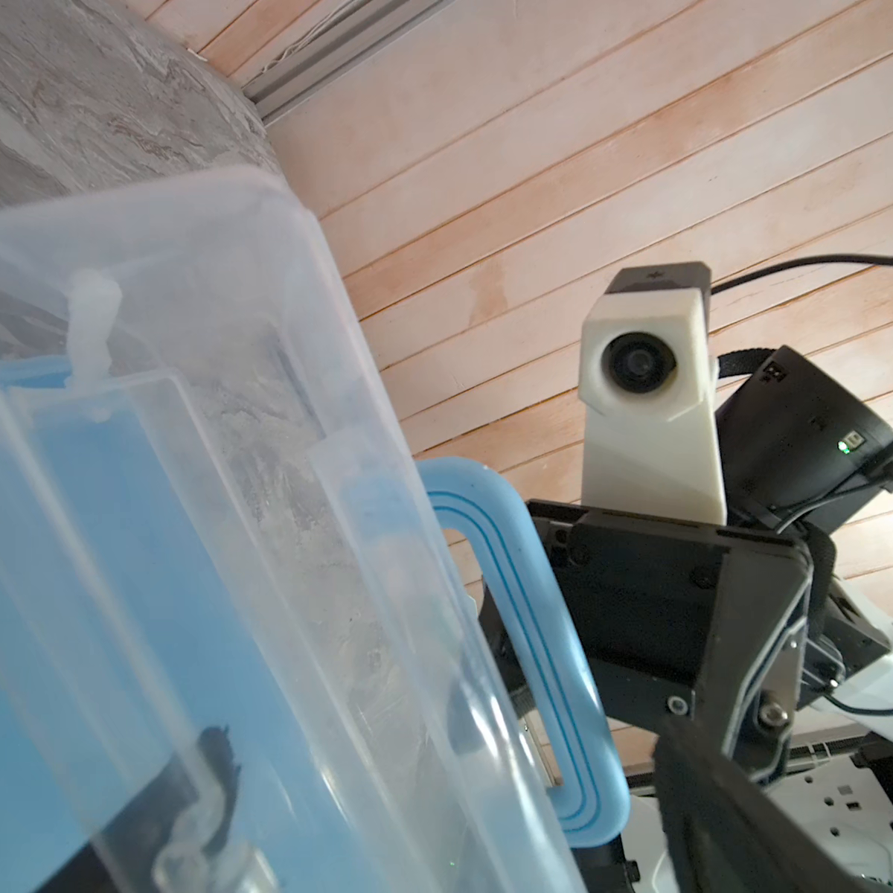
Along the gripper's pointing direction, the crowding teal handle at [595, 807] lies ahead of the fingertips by 15 millimetres.
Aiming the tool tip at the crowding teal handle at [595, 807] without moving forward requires 40 millimetres right and 43 millimetres down.
